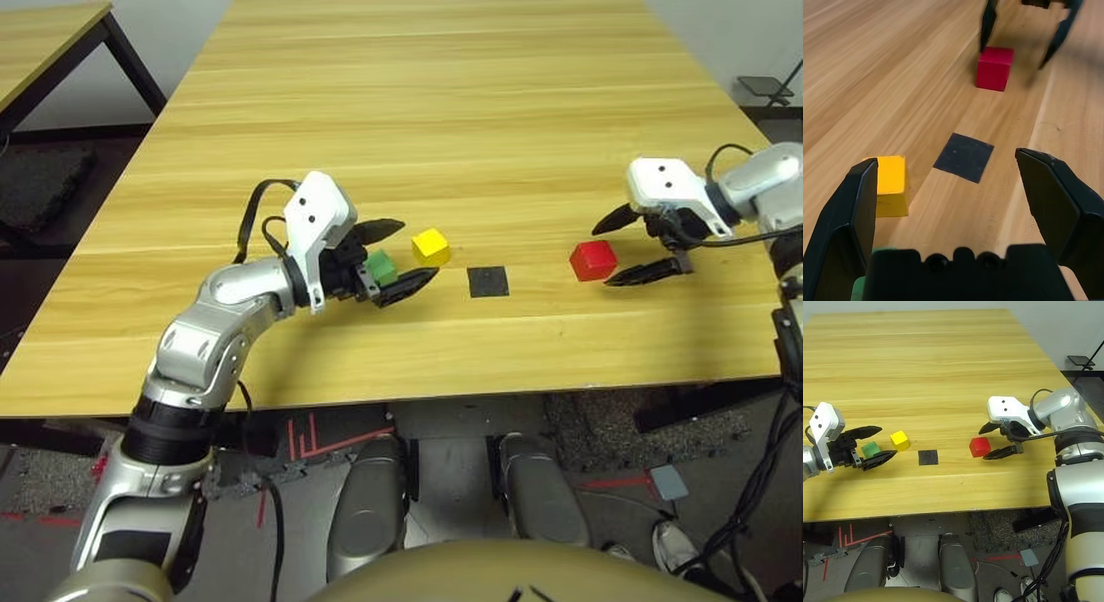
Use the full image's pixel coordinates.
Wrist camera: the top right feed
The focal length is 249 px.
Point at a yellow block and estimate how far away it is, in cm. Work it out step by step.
Position in the image: (889, 185)
Opposite edges: (892, 155), (892, 216)
Size in pixels = 216 - 155 = 61 px
Real size: about 5.5 cm
Depth = focal length * real size / size in pixels = 249 * 5.5 / 61 = 22.5 cm
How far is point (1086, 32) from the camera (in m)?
0.414
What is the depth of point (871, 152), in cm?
28.2
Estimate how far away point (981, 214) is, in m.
0.222
